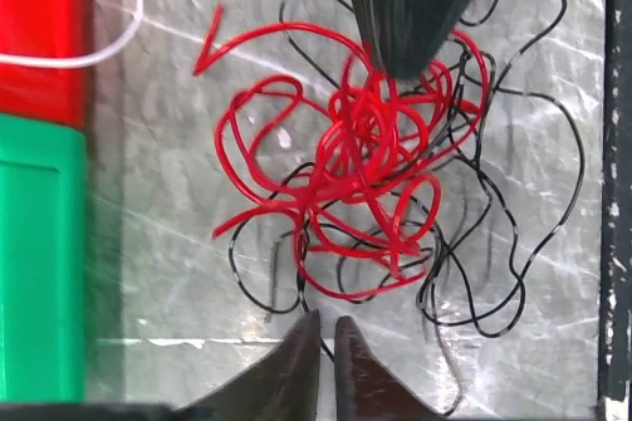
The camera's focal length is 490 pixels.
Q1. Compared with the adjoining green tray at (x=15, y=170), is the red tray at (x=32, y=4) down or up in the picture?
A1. Up.

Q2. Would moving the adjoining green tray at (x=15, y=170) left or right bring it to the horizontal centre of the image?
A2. Right.

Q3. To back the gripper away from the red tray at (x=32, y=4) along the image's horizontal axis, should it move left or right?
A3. Right.

